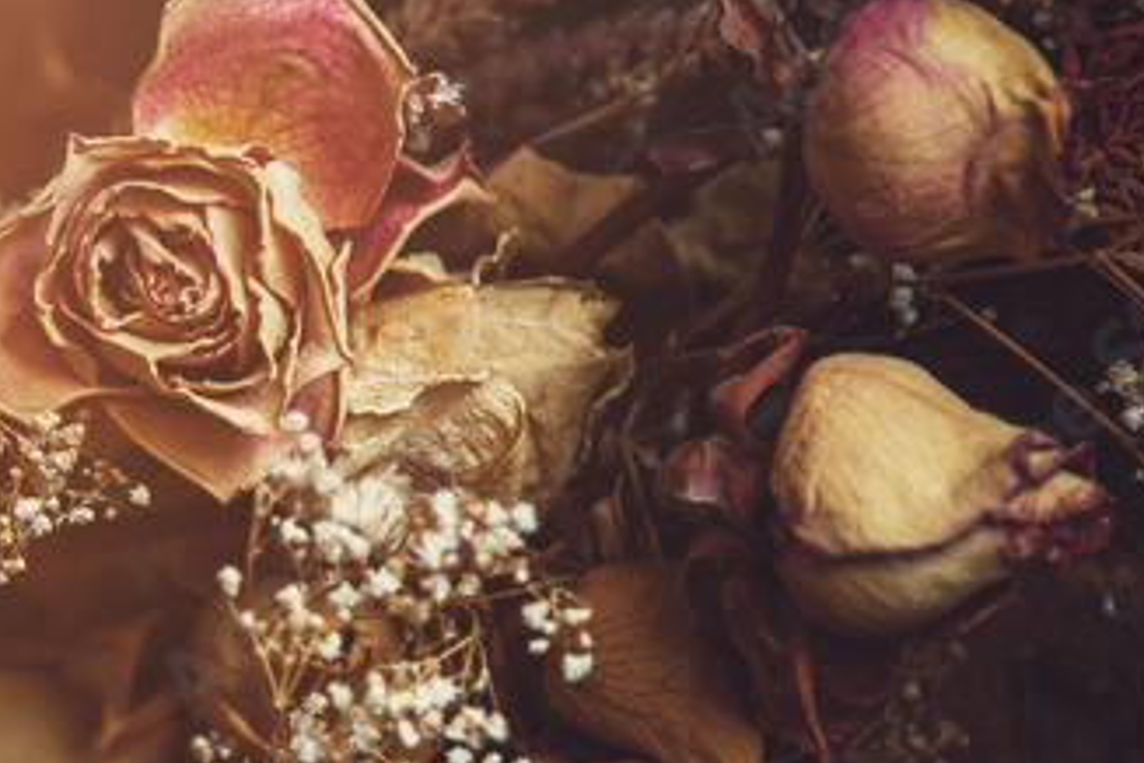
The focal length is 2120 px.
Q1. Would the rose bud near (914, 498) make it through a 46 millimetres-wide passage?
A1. Yes

